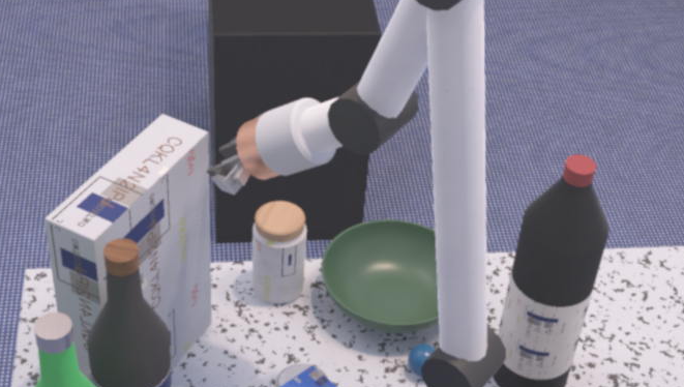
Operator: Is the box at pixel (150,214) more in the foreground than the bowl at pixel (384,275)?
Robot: Yes.
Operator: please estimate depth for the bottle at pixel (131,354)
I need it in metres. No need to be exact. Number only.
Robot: 1.1
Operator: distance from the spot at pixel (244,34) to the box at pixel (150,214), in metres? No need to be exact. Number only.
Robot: 1.3
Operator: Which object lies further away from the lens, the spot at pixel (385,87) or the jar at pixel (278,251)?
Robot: jar at pixel (278,251)
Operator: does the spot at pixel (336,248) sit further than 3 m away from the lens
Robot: No.
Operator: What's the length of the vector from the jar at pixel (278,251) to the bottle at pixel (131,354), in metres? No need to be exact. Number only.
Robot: 0.3
